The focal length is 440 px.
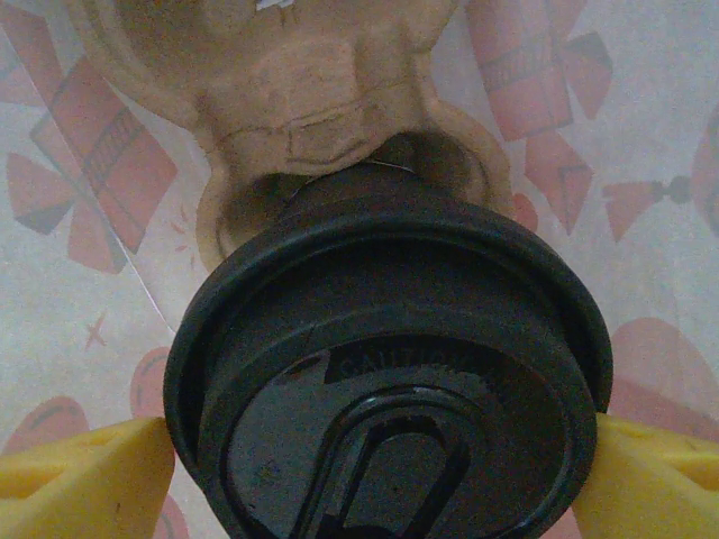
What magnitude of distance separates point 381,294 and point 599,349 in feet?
0.160

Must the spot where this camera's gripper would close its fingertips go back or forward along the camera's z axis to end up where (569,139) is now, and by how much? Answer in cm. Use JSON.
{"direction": "forward", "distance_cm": 7.9}

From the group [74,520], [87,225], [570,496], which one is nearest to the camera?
[74,520]

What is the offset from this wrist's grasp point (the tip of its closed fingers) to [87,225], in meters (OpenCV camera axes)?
(-0.111, -0.053, 0.081)

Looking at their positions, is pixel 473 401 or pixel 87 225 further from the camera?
pixel 87 225

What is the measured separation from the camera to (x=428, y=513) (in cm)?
8.4

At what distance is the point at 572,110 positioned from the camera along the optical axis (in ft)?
0.548

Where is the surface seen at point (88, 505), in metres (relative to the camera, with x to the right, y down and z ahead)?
(-0.042, 0.037, 0.067)

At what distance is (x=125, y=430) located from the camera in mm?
82

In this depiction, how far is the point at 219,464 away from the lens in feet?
0.257

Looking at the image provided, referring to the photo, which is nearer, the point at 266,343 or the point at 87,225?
the point at 266,343

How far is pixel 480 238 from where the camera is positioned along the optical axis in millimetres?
76

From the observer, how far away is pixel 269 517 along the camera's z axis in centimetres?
8.6

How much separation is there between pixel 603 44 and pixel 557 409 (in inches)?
5.68

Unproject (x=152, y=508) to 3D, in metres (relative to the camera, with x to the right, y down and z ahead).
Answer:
(-0.041, 0.047, 0.086)

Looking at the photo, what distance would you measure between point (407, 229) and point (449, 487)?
0.048m

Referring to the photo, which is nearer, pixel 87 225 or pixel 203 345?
pixel 203 345

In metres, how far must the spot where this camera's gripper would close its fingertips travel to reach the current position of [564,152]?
0.142

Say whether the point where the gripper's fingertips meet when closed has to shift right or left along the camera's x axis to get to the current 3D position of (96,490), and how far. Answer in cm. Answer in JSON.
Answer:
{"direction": "left", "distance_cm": 4.3}

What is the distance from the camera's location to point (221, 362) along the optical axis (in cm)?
7.9

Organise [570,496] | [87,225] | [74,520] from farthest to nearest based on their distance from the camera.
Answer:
1. [87,225]
2. [570,496]
3. [74,520]

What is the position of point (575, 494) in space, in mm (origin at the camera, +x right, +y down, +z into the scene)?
(42, 44, 85)

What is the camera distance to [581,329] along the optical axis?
0.085 metres

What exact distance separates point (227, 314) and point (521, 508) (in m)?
0.067

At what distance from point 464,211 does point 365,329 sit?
1.13 inches

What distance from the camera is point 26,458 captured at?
0.237 ft

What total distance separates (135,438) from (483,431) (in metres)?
0.063
